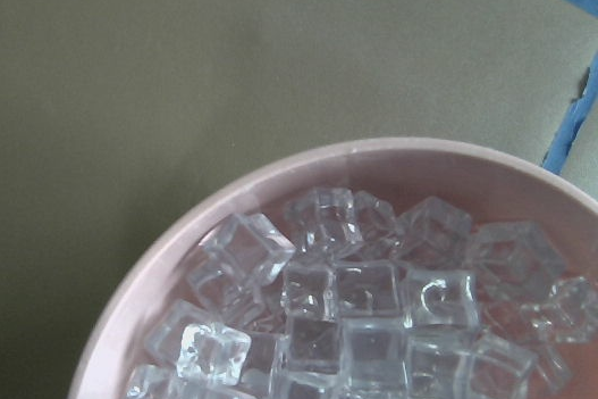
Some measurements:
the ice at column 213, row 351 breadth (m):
0.023
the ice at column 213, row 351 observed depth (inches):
7.4
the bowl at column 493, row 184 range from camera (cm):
17.1
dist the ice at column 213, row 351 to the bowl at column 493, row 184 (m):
0.111
